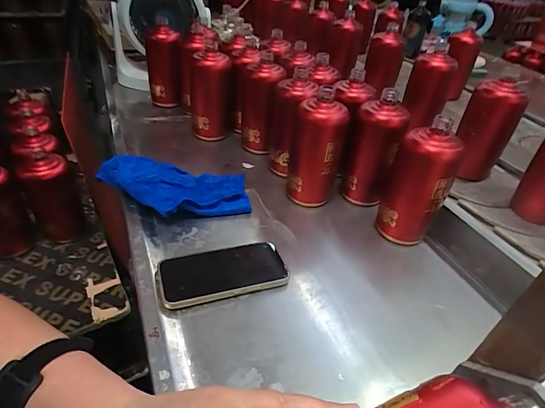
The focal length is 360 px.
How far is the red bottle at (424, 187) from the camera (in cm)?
51.0
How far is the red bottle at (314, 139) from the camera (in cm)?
56.2
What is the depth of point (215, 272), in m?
0.443
